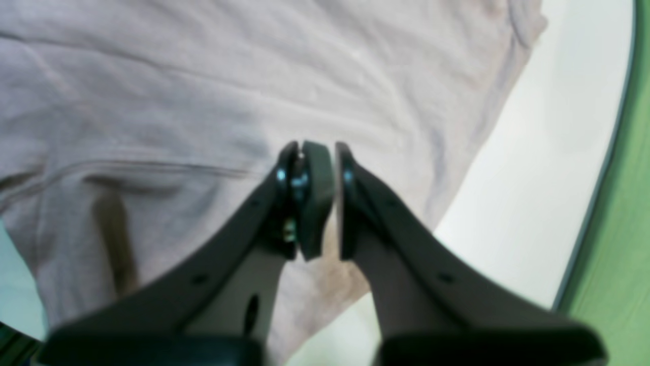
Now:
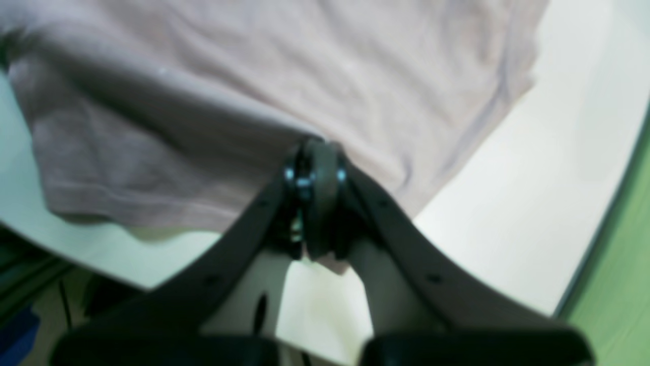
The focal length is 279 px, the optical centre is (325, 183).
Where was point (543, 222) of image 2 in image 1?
[529, 205]
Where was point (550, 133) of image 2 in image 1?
[522, 108]
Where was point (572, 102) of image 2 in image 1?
[541, 70]
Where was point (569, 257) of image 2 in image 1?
[565, 237]
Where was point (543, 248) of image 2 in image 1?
[534, 233]
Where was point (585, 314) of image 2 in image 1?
[591, 294]
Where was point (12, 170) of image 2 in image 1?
out of view
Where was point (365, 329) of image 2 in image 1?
[350, 356]
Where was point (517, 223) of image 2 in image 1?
[501, 212]
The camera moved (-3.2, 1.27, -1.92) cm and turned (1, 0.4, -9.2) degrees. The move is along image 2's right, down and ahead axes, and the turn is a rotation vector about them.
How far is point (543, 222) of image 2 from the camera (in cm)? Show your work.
In image 1: (529, 205)
Lens distortion: small
With the camera's turn undone = (529, 205) rotated by (-1, -0.4, 9.2) degrees = (520, 242)
Parallax in x = 520 - 543 = -23 px
Pixels from centre = 520 - 325 = 195 px
Depth = (focal length · move right - pixels from centre · move ahead) / parallax = (279 · (-3.2) - 195 · (-1.92)) / (-23) = (-892.8 - (-374.4)) / (-23) = -518.4 / (-23) = 22.5 cm
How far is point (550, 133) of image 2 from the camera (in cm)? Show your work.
In image 1: (522, 108)
Lens distortion: small
With the camera's turn undone = (522, 108) rotated by (-1, -0.4, 9.2) degrees = (527, 145)
Parallax in x = 527 - 550 = -23 px
Pixels from centre = 527 - 325 = 202 px
Depth = (focal length · move right - pixels from centre · move ahead) / parallax = (279 · (-3.2) - 202 · (-1.92)) / (-23) = (-892.8 - (-387.84)) / (-23) = -504.96 / (-23) = 22.0 cm
